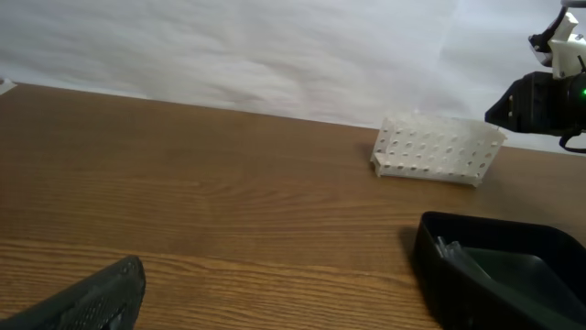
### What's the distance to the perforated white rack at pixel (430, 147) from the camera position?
Roughly 46.2 cm

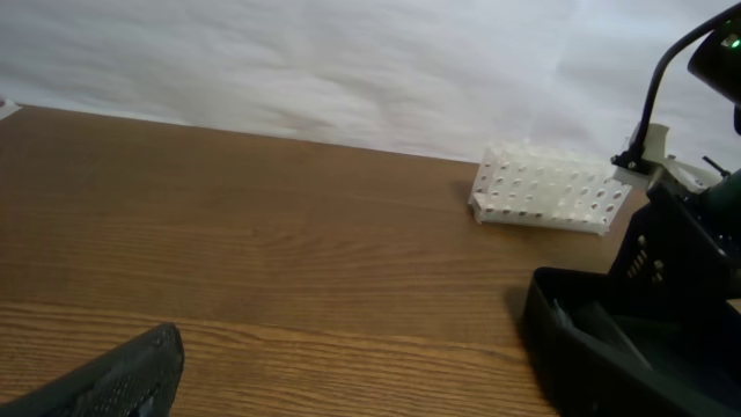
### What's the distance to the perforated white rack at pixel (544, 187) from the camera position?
Roughly 46.3 cm

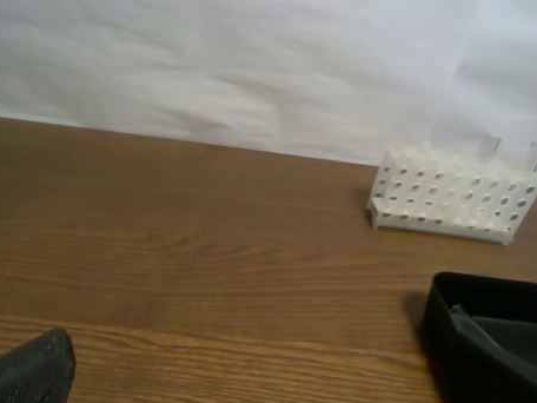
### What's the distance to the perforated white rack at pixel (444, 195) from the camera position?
Roughly 46.5 cm

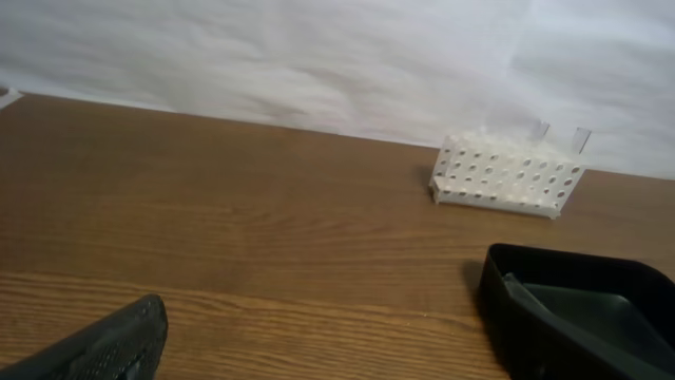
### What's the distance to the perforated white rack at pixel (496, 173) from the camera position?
Roughly 46.4 cm

